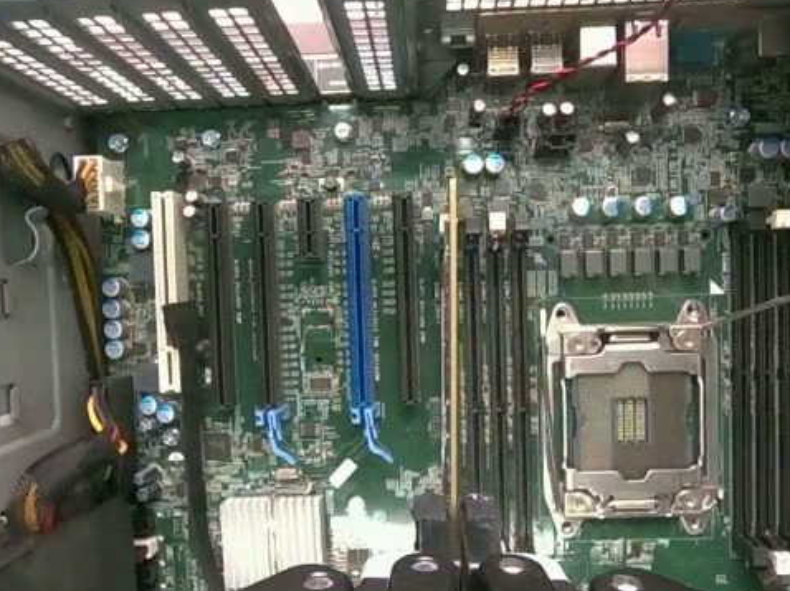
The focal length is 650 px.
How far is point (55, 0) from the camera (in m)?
0.180
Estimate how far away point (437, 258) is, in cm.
28.5
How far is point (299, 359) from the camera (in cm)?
28.9
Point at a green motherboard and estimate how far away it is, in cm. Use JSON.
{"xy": [628, 207], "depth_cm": 28.1}
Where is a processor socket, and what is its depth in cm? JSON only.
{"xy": [632, 388], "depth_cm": 28.1}
